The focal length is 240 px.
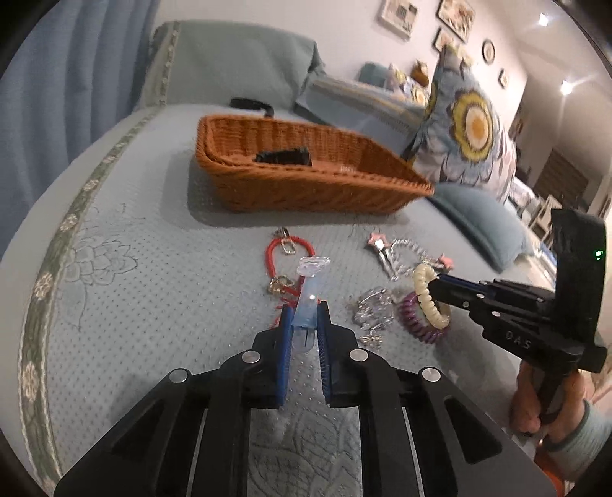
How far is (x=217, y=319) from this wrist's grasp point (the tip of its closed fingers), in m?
0.058

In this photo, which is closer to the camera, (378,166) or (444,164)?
(378,166)

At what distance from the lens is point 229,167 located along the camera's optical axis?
0.165m

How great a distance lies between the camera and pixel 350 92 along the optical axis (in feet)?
2.342

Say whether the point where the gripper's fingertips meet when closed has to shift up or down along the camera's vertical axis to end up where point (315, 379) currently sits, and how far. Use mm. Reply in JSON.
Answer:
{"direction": "down", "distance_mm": 42}

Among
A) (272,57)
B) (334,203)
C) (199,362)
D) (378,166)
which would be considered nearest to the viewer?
(199,362)

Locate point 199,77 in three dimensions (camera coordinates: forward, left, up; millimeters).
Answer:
(737, 461, 763)

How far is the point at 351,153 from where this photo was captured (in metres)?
0.387

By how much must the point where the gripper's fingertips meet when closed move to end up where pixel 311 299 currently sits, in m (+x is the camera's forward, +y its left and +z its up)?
(0.005, -0.004, 0.008)

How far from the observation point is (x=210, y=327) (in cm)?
13.4

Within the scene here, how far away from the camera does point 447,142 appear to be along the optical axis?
1.365 feet

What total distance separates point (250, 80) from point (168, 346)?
1.123 m

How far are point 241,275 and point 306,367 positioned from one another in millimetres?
83

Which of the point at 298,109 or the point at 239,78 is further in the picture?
the point at 298,109

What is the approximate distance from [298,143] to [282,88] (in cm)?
84.7

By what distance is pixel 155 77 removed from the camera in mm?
638

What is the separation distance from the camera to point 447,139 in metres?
0.413

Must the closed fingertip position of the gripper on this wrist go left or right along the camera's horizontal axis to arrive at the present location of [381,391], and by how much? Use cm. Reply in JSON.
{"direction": "right", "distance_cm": 2.3}

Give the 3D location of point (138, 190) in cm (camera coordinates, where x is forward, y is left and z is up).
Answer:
(21.7, 19.4, 7.2)

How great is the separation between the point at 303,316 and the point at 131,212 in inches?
7.91

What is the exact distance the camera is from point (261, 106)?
86.2 cm

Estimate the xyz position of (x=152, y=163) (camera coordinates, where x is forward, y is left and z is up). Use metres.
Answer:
(0.270, 0.221, 0.130)

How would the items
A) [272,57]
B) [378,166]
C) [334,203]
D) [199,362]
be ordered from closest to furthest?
[199,362] → [334,203] → [378,166] → [272,57]

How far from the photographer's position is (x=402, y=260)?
9.50 inches

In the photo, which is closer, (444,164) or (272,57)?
(444,164)

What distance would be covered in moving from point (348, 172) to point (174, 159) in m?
0.253

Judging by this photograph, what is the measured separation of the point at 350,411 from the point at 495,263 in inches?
16.73
